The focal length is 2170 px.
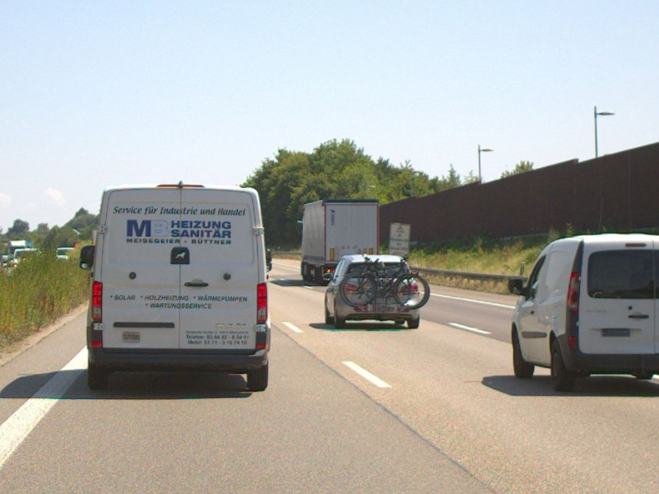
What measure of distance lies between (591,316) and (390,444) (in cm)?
676

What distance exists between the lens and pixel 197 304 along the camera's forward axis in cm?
2221

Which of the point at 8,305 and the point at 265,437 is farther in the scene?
the point at 8,305

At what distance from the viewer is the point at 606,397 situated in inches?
941

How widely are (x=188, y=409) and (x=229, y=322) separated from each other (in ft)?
4.73

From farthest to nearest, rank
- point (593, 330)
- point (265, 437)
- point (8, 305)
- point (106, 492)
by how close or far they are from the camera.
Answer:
point (8, 305), point (593, 330), point (265, 437), point (106, 492)

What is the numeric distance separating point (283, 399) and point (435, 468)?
7357 millimetres

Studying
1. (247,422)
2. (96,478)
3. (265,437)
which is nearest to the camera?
(96,478)

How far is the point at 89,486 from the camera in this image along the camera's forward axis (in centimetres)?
1417

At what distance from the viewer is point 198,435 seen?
1831 cm

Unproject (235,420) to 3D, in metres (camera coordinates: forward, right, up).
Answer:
(20.00, -0.86, -1.59)

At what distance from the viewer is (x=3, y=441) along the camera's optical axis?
17336mm

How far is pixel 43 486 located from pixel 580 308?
11.4 meters

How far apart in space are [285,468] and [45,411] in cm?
564

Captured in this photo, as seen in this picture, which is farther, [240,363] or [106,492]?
[240,363]

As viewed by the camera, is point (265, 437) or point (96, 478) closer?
point (96, 478)

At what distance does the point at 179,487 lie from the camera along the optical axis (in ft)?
46.4

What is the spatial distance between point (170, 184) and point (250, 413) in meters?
2.83

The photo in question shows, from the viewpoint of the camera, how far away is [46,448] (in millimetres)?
16802

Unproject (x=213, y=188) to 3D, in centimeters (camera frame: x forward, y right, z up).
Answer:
(2230, -119, 60)

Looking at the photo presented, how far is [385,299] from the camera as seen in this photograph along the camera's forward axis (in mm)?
44001

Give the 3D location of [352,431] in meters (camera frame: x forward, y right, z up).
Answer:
(18.82, 0.21, -1.59)

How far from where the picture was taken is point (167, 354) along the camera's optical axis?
22.1 metres
